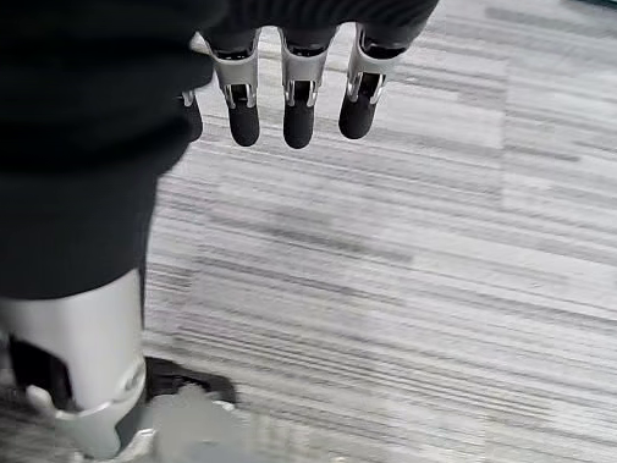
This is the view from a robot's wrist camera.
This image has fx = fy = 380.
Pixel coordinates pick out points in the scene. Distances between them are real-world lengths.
* **Distance (the spot at (x=419, y=61), the spot at (x=318, y=307)):** 18.7 in
* **the spot at (x=483, y=38) / the spot at (x=384, y=231) distance:** 16.7 in
* **the spot at (x=104, y=287) to the spot at (x=595, y=97) straight line:** 35.2 in
* **the spot at (x=318, y=307) distance from lens:** 22.8 in
* **depth at the spot at (x=483, y=38):** 29.3 in
* **the spot at (x=104, y=287) z distance from camera:** 2.8 in
* **the spot at (x=187, y=406) range from camera:** 11.0 in
